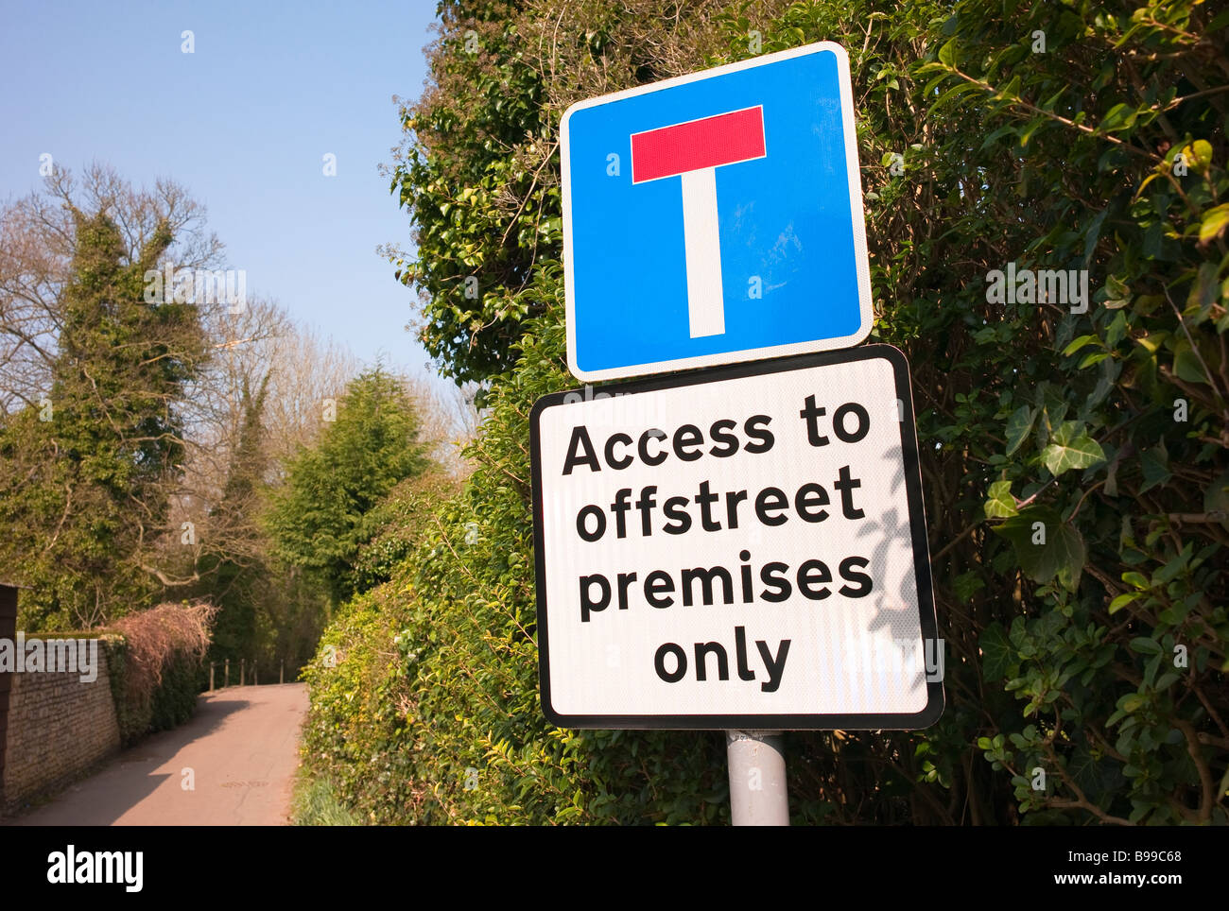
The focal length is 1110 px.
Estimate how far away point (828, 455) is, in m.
1.552
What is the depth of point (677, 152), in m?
1.785
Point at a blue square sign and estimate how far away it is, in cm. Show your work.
Location: (716, 218)
Opposite edges: (570, 366), (848, 60)
Size in pixels = √((848 - 570)² + (366 - 60)²) = 413 px
Real size ≈ 64.8 cm
Depth = focal length · real size / size in pixels = 1110 · 64.8 / 413 = 174.2 cm
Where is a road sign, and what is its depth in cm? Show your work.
Location: (737, 548)
Opposite edges: (539, 558), (926, 541)
Size in pixels = √((926 - 539)² + (558 - 541)²) = 387 px
Real size ≈ 54.9 cm
Depth = focal length · real size / size in pixels = 1110 · 54.9 / 387 = 157.5 cm
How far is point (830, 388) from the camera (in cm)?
156.9
